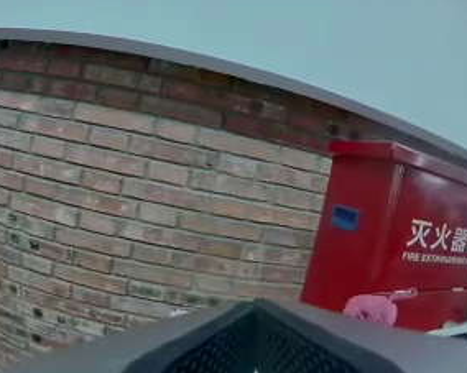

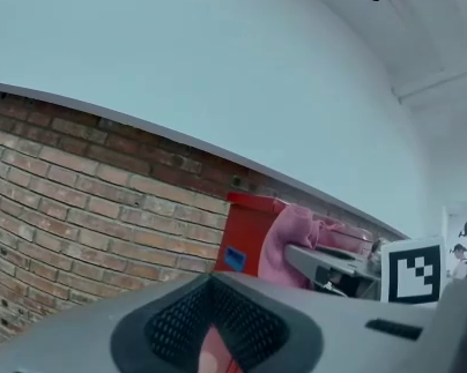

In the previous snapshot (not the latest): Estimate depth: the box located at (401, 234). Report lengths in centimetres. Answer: That's 32.5 centimeters.
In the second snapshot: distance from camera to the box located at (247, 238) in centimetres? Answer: Looks like 33.3 centimeters.
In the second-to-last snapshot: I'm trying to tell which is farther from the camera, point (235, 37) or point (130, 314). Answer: Point (130, 314) is the farther one.
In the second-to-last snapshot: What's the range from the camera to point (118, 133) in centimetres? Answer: 65.5 centimeters, roughly.
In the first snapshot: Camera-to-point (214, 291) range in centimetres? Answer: Roughly 72.4 centimeters from the viewpoint.
